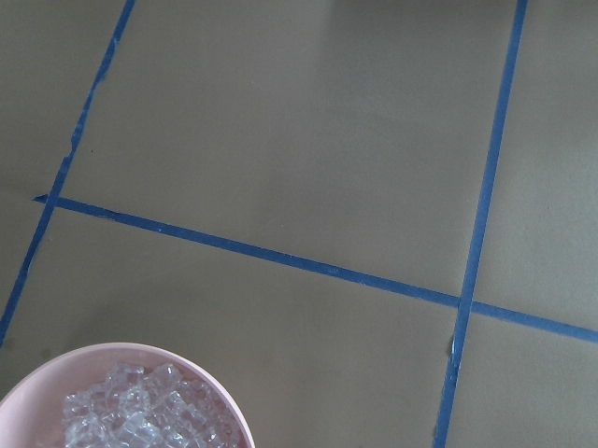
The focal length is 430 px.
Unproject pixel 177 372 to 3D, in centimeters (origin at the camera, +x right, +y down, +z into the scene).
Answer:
(-9.9, 12.1, 34.9)

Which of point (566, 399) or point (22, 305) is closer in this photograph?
point (566, 399)

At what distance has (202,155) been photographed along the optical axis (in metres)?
0.427

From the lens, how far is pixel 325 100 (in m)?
0.434

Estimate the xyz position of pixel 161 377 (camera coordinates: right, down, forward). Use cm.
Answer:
(-11.2, 12.5, 34.7)

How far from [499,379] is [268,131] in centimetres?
31.1

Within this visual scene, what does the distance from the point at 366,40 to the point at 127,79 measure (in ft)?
0.824

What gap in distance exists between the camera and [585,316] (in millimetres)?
382

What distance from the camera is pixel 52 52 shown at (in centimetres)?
45.9

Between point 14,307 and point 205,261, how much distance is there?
0.184 m

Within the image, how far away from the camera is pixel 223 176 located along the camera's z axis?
42.2 centimetres

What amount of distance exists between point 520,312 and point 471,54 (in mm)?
258

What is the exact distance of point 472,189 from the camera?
410mm

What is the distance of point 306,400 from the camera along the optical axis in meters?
0.377

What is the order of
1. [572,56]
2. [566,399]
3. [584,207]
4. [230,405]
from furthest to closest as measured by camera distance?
[572,56], [584,207], [566,399], [230,405]

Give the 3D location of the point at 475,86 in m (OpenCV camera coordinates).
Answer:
(0.175, -0.136, 0.431)

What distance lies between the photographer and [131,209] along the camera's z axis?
0.419m

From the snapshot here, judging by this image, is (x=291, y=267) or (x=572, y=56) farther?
(x=572, y=56)

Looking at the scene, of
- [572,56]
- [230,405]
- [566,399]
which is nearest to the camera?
[230,405]

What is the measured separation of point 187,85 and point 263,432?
0.341 m

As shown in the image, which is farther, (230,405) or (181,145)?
(181,145)

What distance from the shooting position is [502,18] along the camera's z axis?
44.6 cm

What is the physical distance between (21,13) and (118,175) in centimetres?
22.7
